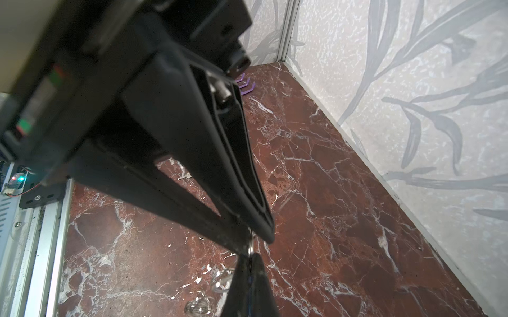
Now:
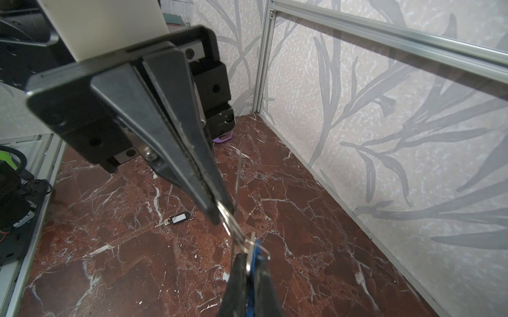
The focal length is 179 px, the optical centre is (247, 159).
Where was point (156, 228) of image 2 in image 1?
[179, 180]
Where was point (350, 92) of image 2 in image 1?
[410, 31]
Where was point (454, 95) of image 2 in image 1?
out of view
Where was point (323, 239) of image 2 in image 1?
[348, 202]
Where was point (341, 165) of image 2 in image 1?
[378, 125]
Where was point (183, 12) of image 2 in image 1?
out of view
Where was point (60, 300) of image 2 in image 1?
[99, 238]
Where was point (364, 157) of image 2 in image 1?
[410, 117]
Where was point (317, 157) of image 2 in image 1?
[349, 115]
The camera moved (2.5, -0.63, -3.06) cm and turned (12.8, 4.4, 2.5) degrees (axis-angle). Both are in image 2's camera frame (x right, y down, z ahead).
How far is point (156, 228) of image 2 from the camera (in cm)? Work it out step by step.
Same point in image 1: (179, 180)
Lens distortion: small
With the camera's turn undone = (179, 180) rotated by (-12.8, -4.4, -2.5) degrees = (160, 227)
Shift in x = 160 - 156 = 4 px, too small to triangulate
Depth ≈ 42.1 cm
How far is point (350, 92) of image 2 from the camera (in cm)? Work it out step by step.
Same point in image 1: (410, 31)
Lens distortion: small, but non-square pixels can throw off triangulation
Depth ≈ 47.5 cm
